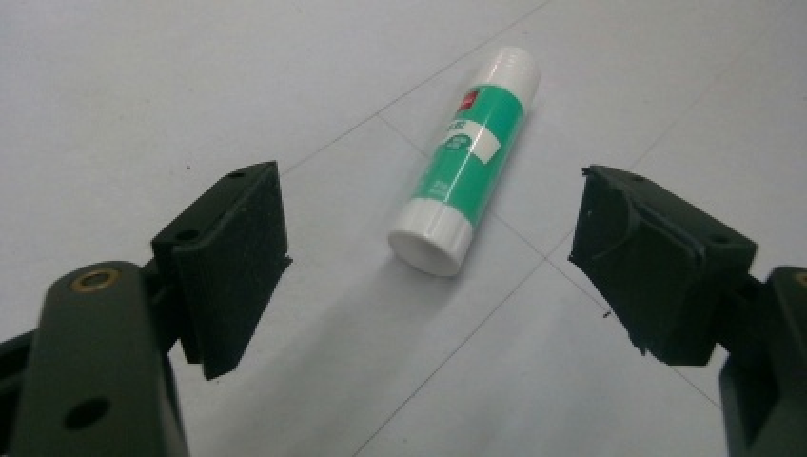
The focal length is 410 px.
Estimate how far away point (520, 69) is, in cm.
16.1
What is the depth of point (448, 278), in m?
0.14
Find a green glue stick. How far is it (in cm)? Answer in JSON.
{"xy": [434, 225], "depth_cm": 12.6}
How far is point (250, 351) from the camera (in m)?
0.13
